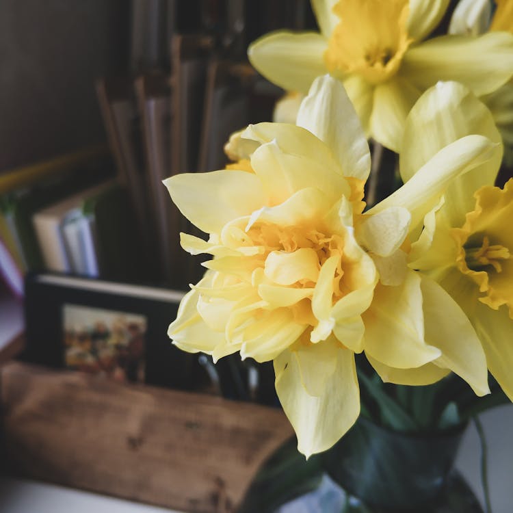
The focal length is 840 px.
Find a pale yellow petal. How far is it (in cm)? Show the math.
Position in the image: (447, 128)
Edges: (438, 83), (464, 221)
Span in the image = √((464 - 438)² + (221 - 83)²) = 140 px
True span ≈ 4.4 cm
Depth = focal length × true span / span in the image = 840 × 4.4 / 140 = 26.4 cm
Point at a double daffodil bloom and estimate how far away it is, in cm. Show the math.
Position in the image: (321, 264)
Edges: (269, 124), (356, 417)
Span in the image = √((356 - 269)² + (417 - 124)²) = 306 px
True span ≈ 9.2 cm
Depth = focal length × true span / span in the image = 840 × 9.2 / 306 = 25.3 cm
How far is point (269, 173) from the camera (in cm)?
25.1
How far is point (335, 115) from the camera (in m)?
0.263
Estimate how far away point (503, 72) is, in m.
0.285
